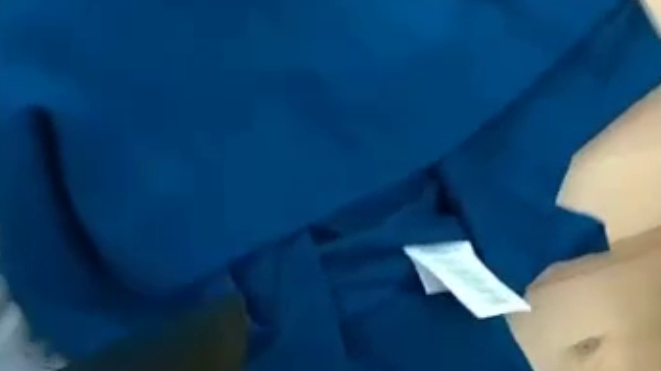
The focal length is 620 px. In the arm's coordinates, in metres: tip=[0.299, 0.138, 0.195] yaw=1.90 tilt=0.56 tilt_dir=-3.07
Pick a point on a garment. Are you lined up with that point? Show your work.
Garment: at (276, 142)
Spot straight below the gripper: (382, 319)
Gap right in the picture ≈ -0.044 m
Gap up in the picture ≈ 0.067 m
Picture right, in the arm's axes = (cos(yaw), sin(yaw)) = (cos(1.90), sin(1.90)) = (-0.323, 0.946)
Picture up, in the arm's axes = (-sin(yaw), cos(yaw)) = (-0.946, -0.323)
Move = gap right * picture right + gap up * picture up = -0.044 * (-0.323, 0.946) + 0.067 * (-0.946, -0.323) = (-0.049, -0.063) m
Goal = tip + move = (0.299, 0.138) + (-0.049, -0.063) = (0.250, 0.075) m
Length of the move = sqrt((-0.049)^2 + (-0.063)^2) = 0.080 m
Lined up (within 0.02 m)? 0.080 >= 0.02, so no
